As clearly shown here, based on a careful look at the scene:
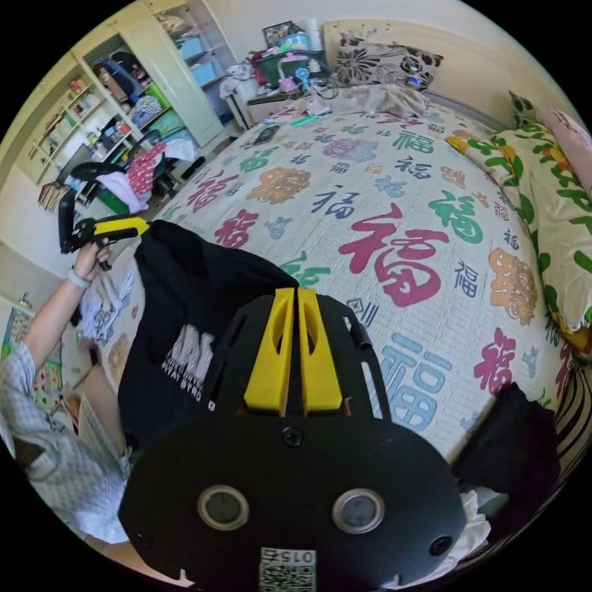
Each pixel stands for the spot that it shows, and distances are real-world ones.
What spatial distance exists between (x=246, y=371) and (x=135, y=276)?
67.2cm

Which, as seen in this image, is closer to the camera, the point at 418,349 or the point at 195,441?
the point at 195,441

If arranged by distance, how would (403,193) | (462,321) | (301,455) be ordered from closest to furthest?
(301,455), (462,321), (403,193)

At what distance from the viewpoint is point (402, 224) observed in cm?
31.3

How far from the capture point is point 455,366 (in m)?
0.21

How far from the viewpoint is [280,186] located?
0.44 metres

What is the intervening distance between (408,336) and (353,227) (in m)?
0.22

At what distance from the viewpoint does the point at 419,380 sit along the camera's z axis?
22.2 cm

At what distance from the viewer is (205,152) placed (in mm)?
1490

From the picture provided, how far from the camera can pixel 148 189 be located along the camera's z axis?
2.298ft

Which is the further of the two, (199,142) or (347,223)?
(199,142)

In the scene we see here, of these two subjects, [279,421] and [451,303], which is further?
[451,303]

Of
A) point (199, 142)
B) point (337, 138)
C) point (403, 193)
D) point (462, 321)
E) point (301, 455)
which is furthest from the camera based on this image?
point (199, 142)

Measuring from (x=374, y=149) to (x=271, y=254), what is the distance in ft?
1.47

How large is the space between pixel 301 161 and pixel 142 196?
2.951 ft

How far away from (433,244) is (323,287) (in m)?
0.23

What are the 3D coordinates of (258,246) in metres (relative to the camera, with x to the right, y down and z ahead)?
(-0.080, -0.104, 0.379)

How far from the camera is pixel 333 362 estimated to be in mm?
73

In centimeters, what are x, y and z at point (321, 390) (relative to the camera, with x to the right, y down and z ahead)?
(0.9, 3.4, 6.3)

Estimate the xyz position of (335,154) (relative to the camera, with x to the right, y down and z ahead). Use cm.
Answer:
(11.3, -41.1, 44.4)

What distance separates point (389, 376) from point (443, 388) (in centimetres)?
9.3

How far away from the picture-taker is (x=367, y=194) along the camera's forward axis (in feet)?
1.17

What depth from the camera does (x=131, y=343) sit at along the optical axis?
40.2 centimetres
